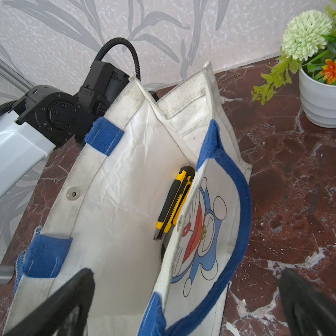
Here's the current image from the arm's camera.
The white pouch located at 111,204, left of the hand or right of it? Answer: Compared with the jaws, the white pouch located at 111,204 is off to the left.
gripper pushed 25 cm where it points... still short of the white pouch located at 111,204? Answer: No
